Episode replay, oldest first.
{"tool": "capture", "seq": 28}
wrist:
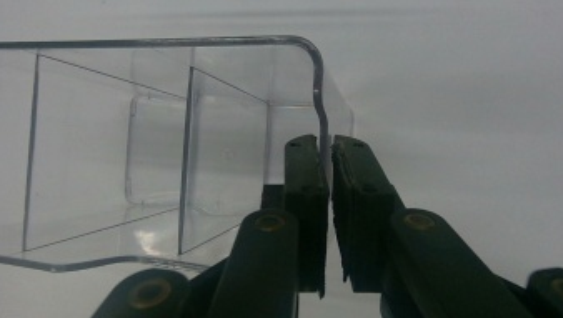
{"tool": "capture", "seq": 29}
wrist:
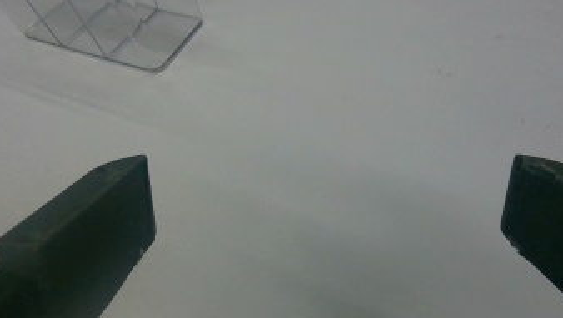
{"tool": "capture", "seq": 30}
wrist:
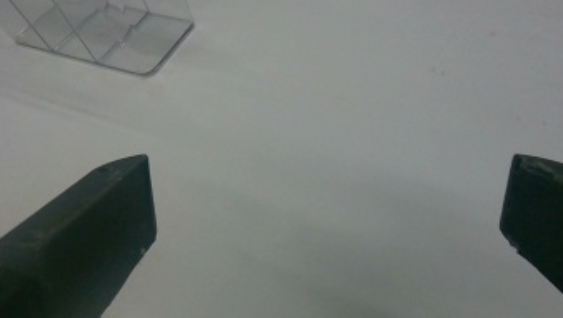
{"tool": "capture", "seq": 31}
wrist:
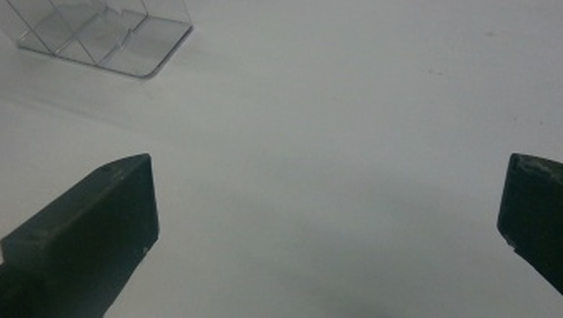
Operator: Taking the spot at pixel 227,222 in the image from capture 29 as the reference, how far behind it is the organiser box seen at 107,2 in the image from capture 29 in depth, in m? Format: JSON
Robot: {"value_m": 0.036}
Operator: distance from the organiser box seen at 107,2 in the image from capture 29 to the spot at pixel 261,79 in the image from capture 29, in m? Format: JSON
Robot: {"value_m": 0.100}
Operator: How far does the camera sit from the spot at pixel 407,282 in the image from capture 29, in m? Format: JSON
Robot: {"value_m": 0.150}
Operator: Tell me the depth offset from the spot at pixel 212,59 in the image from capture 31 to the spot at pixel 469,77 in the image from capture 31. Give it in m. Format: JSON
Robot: {"value_m": -0.037}
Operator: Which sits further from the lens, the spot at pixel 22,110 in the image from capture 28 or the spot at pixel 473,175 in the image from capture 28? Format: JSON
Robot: {"value": "spot at pixel 22,110 in the image from capture 28"}
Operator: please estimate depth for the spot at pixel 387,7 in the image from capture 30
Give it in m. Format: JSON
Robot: {"value_m": 0.242}
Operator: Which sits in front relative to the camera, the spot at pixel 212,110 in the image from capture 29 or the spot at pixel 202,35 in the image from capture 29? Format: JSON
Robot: {"value": "spot at pixel 212,110 in the image from capture 29"}
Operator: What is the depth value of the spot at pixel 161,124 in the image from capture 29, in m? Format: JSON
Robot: {"value_m": 0.211}
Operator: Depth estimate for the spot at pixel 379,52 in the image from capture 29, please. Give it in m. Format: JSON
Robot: {"value_m": 0.224}
